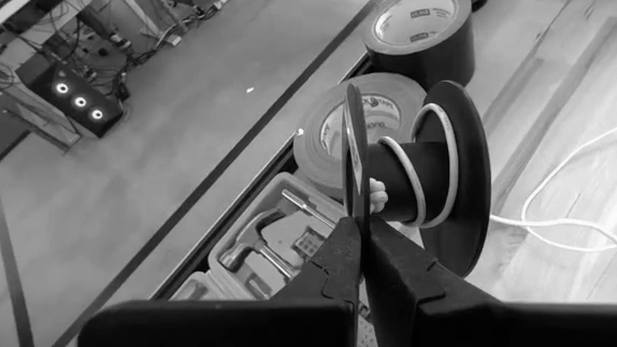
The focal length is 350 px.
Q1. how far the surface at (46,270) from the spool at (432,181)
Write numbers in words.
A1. two hundred twenty-eight centimetres

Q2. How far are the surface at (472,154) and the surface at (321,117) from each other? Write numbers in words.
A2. twenty-six centimetres

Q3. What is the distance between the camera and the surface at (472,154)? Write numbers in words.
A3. twelve centimetres

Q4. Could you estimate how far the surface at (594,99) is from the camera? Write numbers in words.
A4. thirty centimetres

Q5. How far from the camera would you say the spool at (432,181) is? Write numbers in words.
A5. thirteen centimetres

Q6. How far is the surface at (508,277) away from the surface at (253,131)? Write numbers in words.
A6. one hundred seventy-one centimetres

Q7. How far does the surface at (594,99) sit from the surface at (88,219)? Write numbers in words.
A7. two hundred twenty-five centimetres

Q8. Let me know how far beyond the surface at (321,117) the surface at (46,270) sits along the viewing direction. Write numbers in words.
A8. one hundred forty-eight centimetres

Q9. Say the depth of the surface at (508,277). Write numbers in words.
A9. twenty-six centimetres

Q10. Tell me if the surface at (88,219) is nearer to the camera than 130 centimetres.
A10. no

